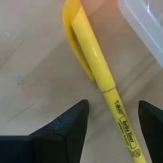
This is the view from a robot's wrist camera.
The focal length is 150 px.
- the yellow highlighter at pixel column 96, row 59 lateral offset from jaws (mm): left 13
